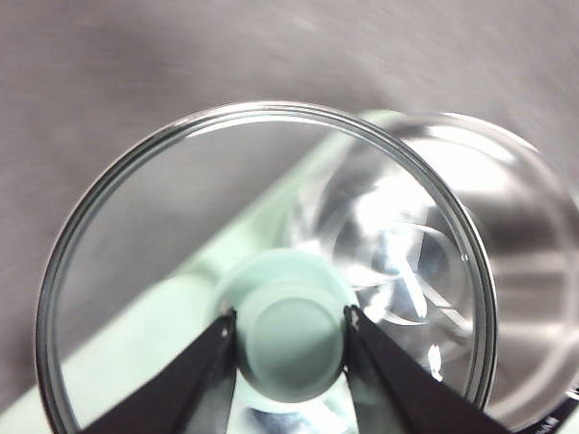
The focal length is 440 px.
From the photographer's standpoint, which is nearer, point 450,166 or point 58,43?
point 450,166

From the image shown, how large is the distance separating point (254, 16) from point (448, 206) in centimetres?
28.1

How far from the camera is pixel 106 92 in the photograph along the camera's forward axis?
34.9 cm

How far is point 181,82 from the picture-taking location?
356 millimetres

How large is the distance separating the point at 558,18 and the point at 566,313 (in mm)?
308

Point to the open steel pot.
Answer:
(525, 275)

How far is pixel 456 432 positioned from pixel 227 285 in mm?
69

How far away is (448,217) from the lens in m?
0.16

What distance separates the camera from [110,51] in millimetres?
353

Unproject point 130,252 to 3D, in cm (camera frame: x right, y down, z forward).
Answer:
(-12.1, 2.7, 33.3)

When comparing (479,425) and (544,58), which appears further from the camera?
(544,58)

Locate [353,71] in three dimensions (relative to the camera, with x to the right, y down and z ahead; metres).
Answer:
(0.054, -0.123, 0.372)

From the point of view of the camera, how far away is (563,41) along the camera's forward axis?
1.288ft

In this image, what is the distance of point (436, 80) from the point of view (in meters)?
0.38

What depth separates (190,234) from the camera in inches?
13.33

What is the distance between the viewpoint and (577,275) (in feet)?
0.71

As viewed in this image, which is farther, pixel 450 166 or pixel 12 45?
pixel 12 45
